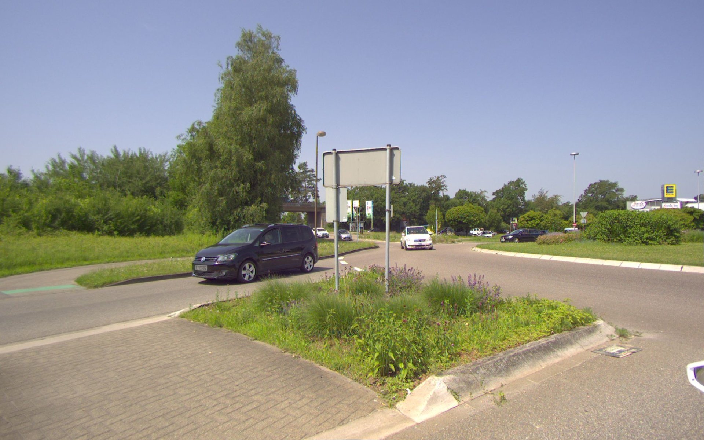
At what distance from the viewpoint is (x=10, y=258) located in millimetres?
13960

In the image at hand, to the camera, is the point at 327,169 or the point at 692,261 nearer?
the point at 327,169

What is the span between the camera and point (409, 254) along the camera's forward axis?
678 inches

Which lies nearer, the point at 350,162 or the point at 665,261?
the point at 350,162

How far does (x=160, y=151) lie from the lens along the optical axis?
6873cm

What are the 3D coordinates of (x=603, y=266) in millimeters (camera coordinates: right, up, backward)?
(7581, -1274, -11014)

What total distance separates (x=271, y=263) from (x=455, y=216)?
49.2 metres

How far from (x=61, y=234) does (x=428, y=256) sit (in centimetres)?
2061

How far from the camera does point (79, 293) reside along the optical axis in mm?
8343

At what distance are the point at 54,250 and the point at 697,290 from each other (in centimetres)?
2296

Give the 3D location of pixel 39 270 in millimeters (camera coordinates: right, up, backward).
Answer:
(-11862, -1734, -13571)

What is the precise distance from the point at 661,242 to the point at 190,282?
63.8 feet

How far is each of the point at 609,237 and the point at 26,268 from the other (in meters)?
25.9

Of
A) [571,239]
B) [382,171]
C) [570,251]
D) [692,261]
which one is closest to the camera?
[382,171]

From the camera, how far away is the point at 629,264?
11.3 meters

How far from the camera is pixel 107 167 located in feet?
199

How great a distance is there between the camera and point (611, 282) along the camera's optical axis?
8.44m

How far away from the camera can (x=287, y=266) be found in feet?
37.7

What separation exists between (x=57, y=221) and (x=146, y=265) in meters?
14.1

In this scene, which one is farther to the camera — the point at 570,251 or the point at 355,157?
the point at 570,251

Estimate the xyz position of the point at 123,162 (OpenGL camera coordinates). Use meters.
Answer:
(-40.31, 10.07, -62.90)

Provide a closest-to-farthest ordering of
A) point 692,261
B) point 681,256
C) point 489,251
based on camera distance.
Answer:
point 692,261, point 681,256, point 489,251

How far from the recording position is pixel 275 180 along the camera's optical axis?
32.3 metres
